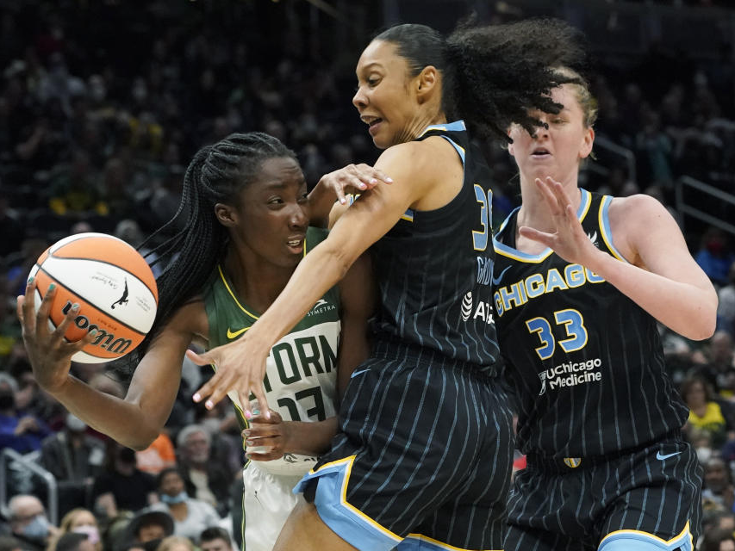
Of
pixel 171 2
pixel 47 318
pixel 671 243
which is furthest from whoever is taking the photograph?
pixel 171 2

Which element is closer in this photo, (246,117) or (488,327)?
(488,327)

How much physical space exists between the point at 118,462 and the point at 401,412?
5236 mm

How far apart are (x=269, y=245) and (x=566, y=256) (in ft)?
2.87

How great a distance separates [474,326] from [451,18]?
1491cm

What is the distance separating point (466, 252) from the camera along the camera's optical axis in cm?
313

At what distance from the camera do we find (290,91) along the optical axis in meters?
15.4

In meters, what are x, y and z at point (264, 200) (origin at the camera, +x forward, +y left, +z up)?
(3.27, 0.30, 0.22)

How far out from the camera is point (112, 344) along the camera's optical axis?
10.2ft

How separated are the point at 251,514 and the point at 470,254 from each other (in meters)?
1.11

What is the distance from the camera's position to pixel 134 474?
25.5 feet

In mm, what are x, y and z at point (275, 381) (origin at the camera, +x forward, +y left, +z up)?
(3340, 273, -315)

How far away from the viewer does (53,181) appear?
11.9 metres

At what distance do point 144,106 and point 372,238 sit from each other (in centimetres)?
1167

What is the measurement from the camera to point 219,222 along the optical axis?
11.4 feet

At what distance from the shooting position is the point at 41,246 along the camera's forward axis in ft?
32.8

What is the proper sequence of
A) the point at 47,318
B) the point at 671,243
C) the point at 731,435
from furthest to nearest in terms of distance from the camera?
the point at 731,435, the point at 671,243, the point at 47,318

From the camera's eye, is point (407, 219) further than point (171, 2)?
No

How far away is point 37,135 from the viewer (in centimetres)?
1248

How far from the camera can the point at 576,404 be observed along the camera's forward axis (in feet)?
11.9

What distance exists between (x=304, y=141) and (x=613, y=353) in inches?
424

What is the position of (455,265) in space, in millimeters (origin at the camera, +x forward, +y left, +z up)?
(3098, -242, 27)

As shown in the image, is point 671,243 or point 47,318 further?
point 671,243
